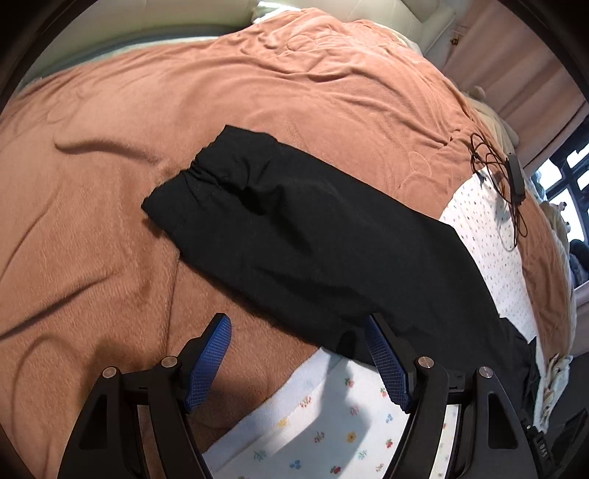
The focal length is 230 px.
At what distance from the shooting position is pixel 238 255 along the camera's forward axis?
4.53 inches

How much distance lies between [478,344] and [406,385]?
0.576 feet

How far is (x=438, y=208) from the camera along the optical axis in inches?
11.05

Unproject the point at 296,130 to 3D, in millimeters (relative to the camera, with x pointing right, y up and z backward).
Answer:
(0, 127, -205)

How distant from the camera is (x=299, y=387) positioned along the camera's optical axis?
4.19 inches

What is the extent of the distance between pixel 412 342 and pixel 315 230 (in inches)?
4.30

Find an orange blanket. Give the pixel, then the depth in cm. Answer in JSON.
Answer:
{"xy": [257, 73], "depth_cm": 23.5}

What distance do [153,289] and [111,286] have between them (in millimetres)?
26

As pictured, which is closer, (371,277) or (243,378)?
(243,378)

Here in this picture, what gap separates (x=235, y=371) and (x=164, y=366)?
41mm

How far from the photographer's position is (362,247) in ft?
0.472

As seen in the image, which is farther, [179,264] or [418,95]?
[418,95]

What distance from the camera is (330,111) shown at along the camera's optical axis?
26.0 cm

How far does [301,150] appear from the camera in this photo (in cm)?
19.3

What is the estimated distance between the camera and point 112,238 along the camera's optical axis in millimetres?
96

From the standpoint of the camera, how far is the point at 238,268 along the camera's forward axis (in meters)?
0.113

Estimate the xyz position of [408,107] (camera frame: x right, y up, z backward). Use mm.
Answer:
(203, 266, -306)

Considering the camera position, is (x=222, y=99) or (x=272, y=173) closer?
(x=272, y=173)
